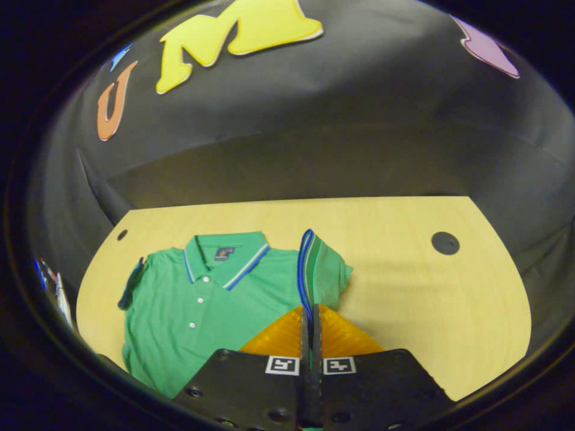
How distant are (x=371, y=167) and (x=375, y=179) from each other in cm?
3.4

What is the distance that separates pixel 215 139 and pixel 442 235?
44.8 cm

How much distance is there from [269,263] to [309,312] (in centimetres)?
17.0

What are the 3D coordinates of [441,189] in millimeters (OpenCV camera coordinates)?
(322, -67, 308)

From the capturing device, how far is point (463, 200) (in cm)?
29.6

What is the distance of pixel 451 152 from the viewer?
0.230 metres

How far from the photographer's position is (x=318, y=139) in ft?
0.923

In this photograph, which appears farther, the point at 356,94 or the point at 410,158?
the point at 410,158

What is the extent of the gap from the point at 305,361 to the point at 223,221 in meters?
0.375

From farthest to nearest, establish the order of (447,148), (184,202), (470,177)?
(184,202) → (470,177) → (447,148)

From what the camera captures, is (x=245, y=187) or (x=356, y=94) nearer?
(x=356, y=94)

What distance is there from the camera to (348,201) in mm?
376

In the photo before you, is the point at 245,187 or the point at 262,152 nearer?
the point at 262,152

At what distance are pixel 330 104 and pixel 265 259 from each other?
0.284 meters

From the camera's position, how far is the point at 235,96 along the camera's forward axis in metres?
0.242

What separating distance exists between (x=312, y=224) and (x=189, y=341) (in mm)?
306

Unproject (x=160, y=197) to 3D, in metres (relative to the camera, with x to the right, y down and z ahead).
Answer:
(-0.389, -0.062, 0.485)

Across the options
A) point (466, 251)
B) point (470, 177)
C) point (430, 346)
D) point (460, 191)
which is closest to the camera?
point (430, 346)

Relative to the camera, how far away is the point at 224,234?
0.357 m

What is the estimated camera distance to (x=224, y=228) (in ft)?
1.257

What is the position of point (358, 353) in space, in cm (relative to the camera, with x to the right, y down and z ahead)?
(3.1, 7.5, 6.4)

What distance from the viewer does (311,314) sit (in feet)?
0.383

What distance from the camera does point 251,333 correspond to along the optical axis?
19.3 centimetres
